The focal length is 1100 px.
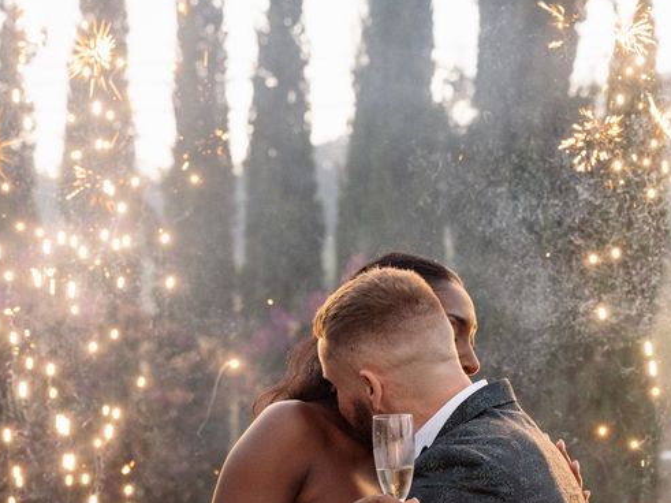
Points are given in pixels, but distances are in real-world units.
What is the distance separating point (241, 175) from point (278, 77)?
102 centimetres

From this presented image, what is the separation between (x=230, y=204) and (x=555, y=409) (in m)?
3.68

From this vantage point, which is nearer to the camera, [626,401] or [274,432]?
[274,432]

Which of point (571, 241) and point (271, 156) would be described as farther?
point (271, 156)

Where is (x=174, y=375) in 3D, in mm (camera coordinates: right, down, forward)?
(-1424, 1092, 9657)

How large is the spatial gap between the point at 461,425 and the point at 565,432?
24.3 feet

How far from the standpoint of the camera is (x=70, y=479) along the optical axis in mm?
8791

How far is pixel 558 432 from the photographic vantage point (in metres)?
8.71

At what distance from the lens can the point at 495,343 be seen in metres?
8.92

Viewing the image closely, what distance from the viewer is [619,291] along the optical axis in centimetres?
874

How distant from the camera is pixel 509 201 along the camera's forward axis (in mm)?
9101

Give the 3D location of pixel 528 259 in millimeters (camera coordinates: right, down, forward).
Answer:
(1563, 62, 8945)

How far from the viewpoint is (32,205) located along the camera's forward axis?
9.65m

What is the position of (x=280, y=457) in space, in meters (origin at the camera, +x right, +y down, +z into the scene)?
(-0.09, 0.34, 1.80)

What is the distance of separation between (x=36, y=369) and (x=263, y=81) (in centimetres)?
357

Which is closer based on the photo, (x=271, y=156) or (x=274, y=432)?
(x=274, y=432)

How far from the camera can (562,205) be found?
29.2 feet

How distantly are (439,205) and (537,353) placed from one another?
1635mm

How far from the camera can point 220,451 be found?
9781mm

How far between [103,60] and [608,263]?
188 inches

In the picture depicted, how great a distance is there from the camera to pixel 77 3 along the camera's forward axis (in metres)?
10.1

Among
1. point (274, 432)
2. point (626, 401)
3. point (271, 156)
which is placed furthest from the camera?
point (271, 156)

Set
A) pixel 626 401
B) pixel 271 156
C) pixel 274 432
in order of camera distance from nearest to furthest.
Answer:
pixel 274 432 → pixel 626 401 → pixel 271 156
